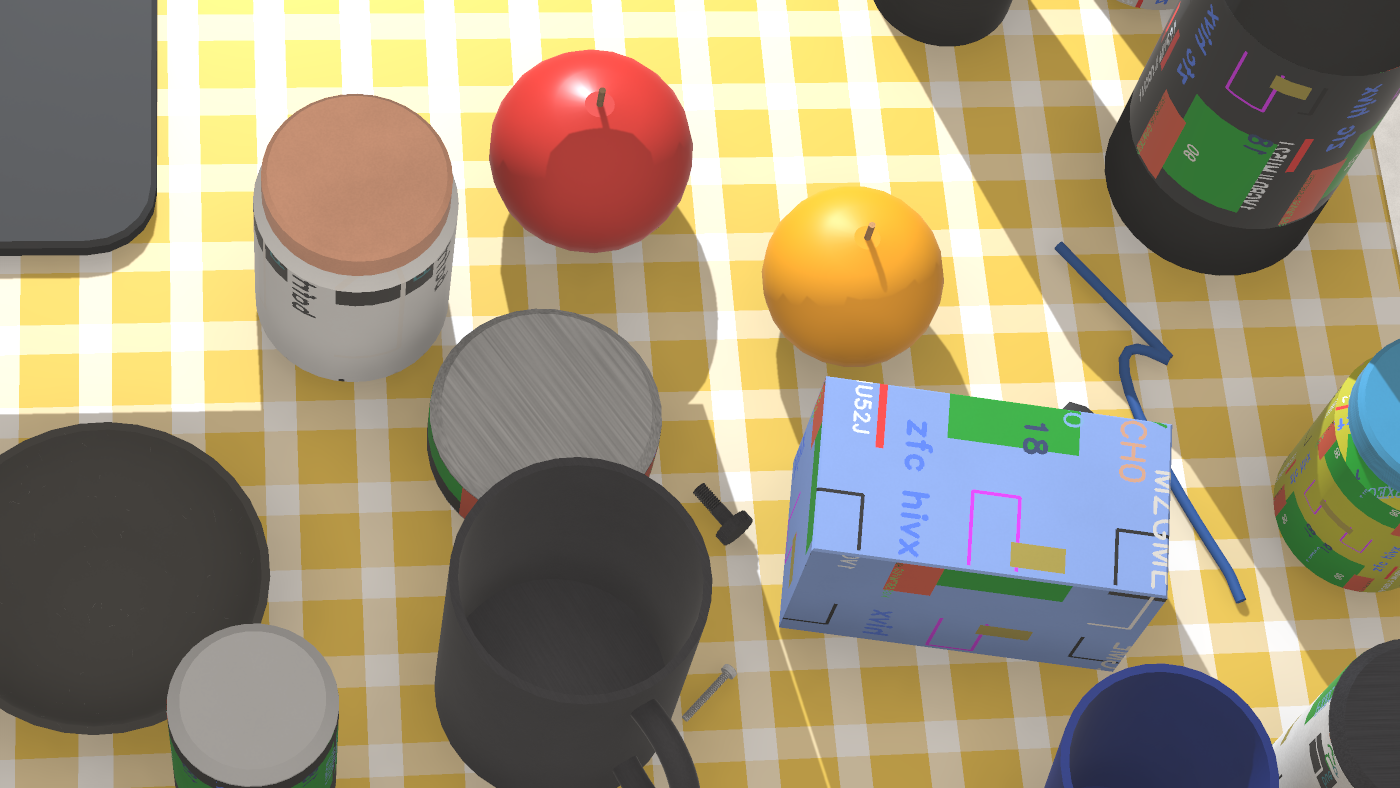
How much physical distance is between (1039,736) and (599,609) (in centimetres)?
16.8

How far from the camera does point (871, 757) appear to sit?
1.078 m

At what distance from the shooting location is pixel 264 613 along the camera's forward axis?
1.072 m

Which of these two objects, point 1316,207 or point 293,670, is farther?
point 1316,207

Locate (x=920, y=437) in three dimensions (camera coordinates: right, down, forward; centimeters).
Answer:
(7.8, 1.5, 104.7)

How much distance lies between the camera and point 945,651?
1099 mm

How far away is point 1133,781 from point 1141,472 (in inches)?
4.46

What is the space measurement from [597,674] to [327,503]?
4.67 inches

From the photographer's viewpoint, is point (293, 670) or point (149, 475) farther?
point (149, 475)

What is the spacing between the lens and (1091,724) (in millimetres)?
1022

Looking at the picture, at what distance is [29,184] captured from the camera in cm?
112.1

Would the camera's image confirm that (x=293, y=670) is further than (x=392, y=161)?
No

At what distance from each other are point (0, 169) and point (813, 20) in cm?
32.8

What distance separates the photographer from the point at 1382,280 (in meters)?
1.189

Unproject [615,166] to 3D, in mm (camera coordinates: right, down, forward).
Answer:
(-31, -84, 1093)

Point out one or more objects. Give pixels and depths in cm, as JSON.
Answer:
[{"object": "box", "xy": [977, 525], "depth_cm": 103.6}, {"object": "bowl", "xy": [116, 572], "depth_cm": 106.8}]

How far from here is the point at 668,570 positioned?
1.030 m

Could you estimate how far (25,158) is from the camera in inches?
44.31
